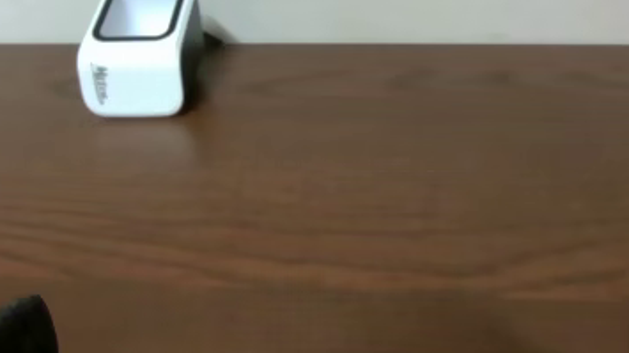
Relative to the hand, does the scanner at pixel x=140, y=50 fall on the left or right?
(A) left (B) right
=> (A) left
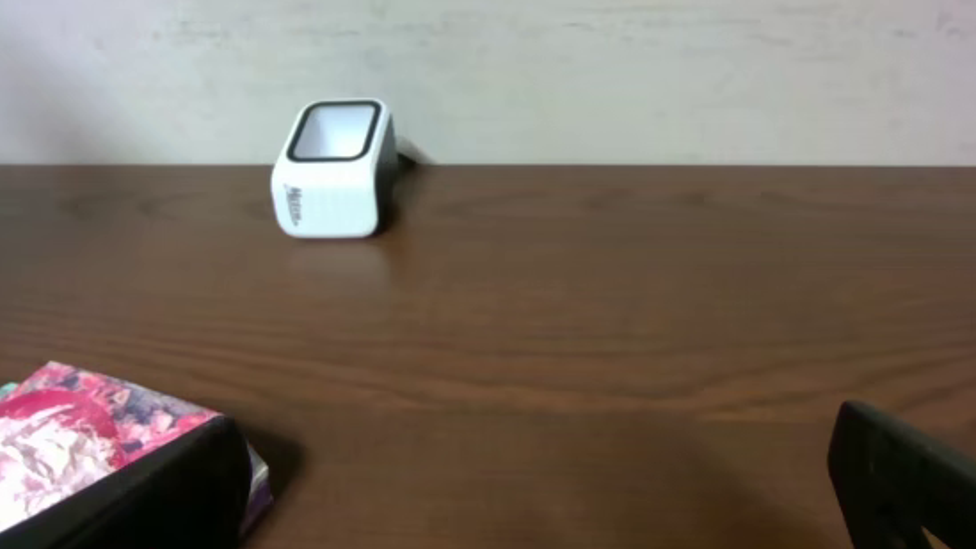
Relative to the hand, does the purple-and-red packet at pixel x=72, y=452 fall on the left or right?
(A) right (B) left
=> (B) left
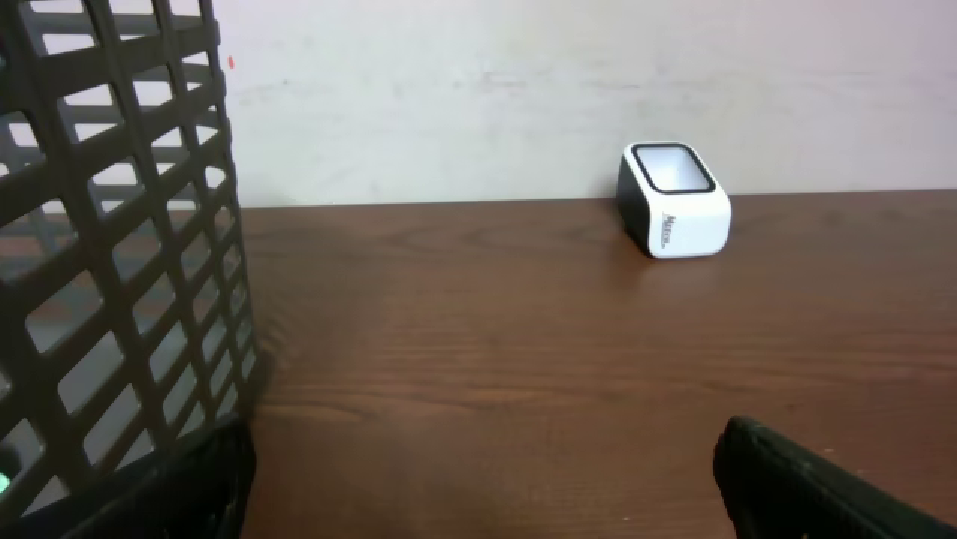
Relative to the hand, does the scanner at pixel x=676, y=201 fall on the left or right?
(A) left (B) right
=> (B) right
